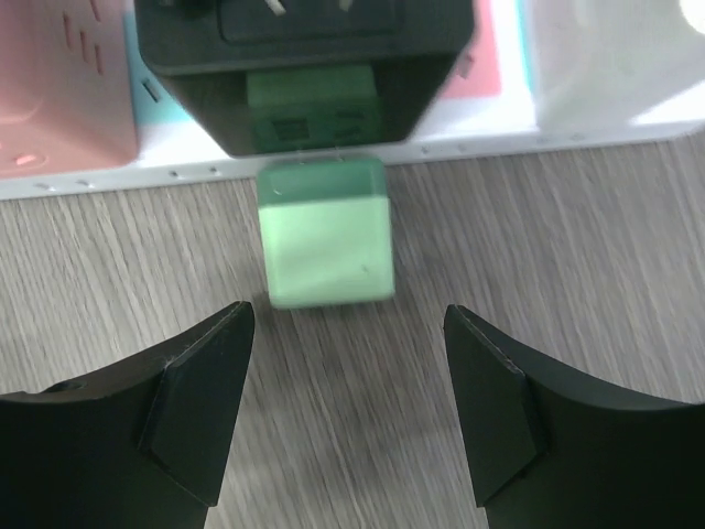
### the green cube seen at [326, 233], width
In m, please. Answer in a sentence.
The green cube seen at [326, 233] has a width of 0.041 metres.

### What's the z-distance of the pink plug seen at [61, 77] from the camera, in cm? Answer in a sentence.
Seen from the camera, the pink plug seen at [61, 77] lies at a depth of 9.2 centimetres.

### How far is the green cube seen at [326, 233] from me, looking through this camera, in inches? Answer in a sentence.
In camera coordinates, the green cube seen at [326, 233] has a depth of 5.2 inches.

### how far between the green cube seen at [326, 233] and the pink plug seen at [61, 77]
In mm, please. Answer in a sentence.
The direct distance between the green cube seen at [326, 233] and the pink plug seen at [61, 77] works out to 74 millimetres.

